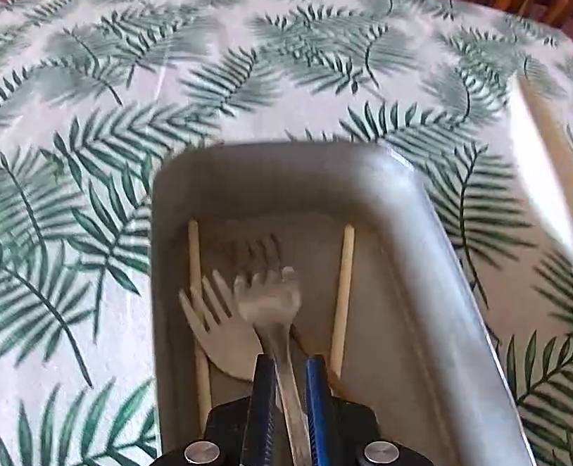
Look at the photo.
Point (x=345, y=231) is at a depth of 23.5 cm.
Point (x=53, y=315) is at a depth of 18.9 cm.
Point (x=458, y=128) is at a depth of 32.6 cm.
